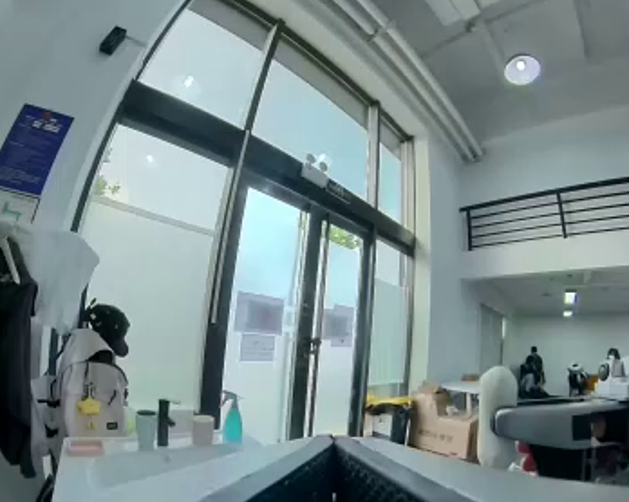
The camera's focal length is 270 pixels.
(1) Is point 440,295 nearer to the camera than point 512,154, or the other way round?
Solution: Point 440,295.
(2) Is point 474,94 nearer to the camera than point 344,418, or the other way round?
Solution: Point 344,418.
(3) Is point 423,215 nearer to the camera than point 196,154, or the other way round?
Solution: Point 196,154.
